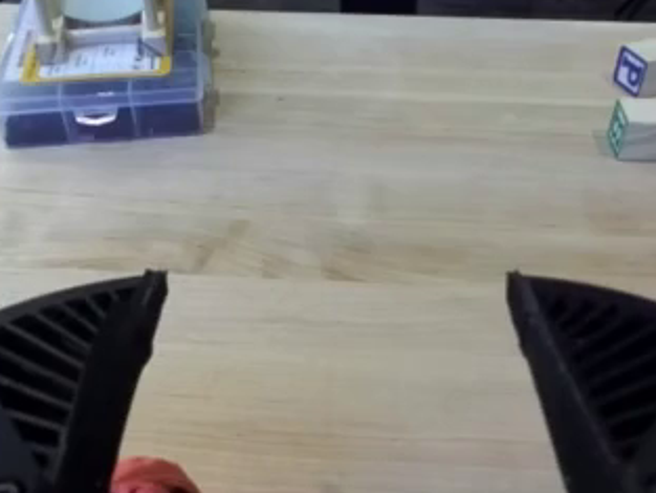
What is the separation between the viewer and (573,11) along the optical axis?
2.33m

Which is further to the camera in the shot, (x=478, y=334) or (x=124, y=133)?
(x=124, y=133)

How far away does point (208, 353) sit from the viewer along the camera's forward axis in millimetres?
367

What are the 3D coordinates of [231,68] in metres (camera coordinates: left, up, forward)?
(0.072, 0.133, 0.565)

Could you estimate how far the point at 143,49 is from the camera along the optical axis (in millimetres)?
509

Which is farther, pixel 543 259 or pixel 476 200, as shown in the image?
pixel 476 200

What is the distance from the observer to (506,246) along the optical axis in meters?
0.42

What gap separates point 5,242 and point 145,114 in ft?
0.39

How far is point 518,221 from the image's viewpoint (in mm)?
439

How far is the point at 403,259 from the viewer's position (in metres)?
0.42

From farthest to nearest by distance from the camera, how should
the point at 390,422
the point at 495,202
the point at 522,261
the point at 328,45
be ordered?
the point at 328,45 → the point at 495,202 → the point at 522,261 → the point at 390,422

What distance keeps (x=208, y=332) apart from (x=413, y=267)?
114 mm

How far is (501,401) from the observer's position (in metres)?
0.35

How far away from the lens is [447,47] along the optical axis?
0.59 m

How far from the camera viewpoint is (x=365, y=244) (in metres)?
0.42

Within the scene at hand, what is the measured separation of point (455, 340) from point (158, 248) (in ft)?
0.55

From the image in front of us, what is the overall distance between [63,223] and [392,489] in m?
0.24

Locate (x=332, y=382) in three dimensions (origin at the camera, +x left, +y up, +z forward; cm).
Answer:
(-0.2, -6.3, 35.5)

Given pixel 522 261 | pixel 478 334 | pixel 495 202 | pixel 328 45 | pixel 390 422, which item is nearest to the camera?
pixel 390 422

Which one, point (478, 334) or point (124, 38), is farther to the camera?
point (124, 38)

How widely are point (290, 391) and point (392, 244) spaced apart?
113 mm

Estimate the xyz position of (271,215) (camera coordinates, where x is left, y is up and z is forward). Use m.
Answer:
(0.033, 0.018, 0.442)

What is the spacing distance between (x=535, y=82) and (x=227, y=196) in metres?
0.25
